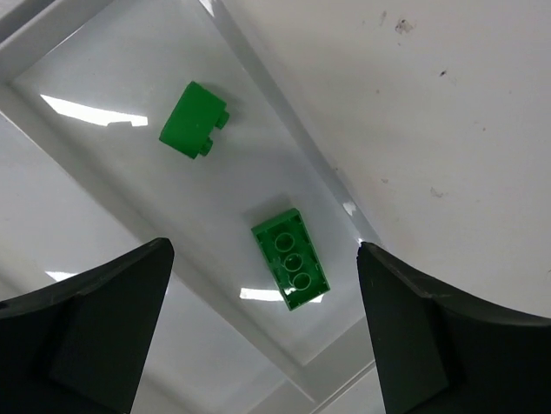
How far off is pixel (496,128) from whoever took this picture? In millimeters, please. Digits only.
253
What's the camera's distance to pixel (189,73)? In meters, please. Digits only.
0.183
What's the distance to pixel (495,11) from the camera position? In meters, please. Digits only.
0.226
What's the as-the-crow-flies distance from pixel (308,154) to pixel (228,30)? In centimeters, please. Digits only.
8.3
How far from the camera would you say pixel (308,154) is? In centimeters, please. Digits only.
21.5
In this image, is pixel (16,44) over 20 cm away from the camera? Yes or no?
No
